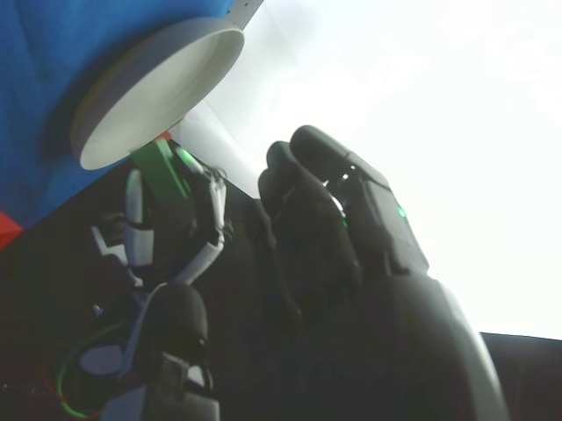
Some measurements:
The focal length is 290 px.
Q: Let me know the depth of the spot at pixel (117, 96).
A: 0.191 metres
